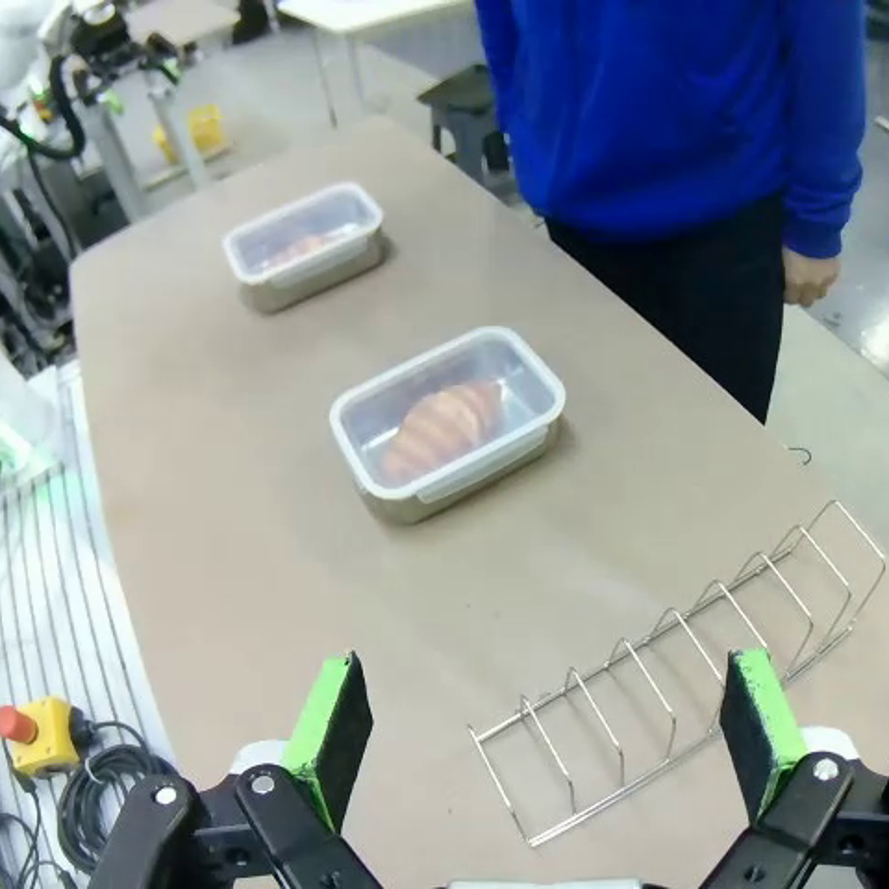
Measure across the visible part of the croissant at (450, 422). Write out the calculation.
Physical size ≈ 12.3 cm
Endpoints: (384, 456), (498, 398)
Apparent size = √((498 − 384)² + (456 − 398)²) = 128 px
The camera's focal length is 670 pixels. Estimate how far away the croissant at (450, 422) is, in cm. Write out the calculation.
Depth = focal length × physical size ÷ apparent size = 670 × 12.3 ÷ 128 = 64.4 cm
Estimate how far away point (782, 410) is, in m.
1.712
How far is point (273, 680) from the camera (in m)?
0.505
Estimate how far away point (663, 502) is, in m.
0.565
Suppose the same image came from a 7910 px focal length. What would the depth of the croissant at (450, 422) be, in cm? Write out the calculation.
Depth = focal length × physical size ÷ apparent size = 7910 × 12.3 ÷ 128 = 760.1 cm
